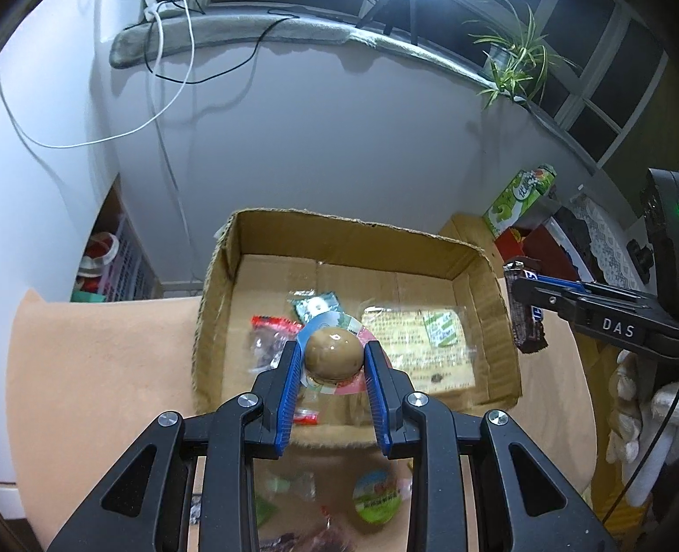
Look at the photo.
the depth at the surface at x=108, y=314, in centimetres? The depth is 17.8 centimetres.
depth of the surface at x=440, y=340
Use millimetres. That's 213 millimetres.
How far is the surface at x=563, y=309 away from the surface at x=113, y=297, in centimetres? Close to 74.8 centimetres.
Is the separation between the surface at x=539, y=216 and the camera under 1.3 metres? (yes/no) Yes
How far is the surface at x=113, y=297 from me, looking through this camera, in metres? That's 0.460 metres.
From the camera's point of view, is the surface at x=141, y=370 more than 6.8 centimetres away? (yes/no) Yes
